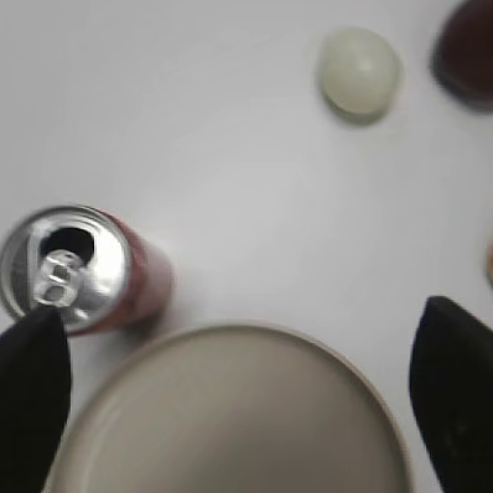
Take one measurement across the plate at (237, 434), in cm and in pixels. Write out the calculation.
True size ≈ 18.5 cm
Opposite edges: (71, 434), (398, 434)
Apparent size = 398 - 71 = 327 px
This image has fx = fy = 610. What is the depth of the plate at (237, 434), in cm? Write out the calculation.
Depth = focal length × true size / apparent size = 610 × 18.5 / 327 = 34.5 cm
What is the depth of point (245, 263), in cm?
38.2
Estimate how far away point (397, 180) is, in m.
0.38
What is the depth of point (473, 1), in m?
0.36
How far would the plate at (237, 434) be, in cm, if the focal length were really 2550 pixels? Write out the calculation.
Depth = focal length × true size / apparent size = 2550 × 18.5 / 327 = 144.3 cm
